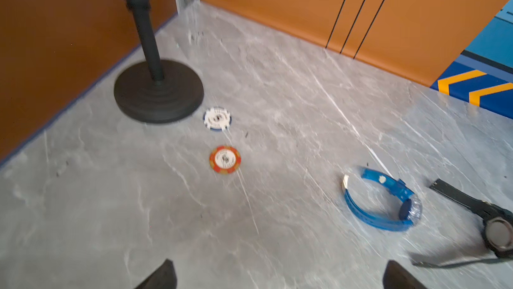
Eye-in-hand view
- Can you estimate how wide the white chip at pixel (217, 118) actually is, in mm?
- ~39 mm.
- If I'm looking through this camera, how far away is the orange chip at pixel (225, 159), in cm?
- ~27.7 cm.
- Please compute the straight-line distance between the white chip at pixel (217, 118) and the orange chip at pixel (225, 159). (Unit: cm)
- ~6.8 cm.
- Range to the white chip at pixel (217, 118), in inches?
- ~12.2 in.
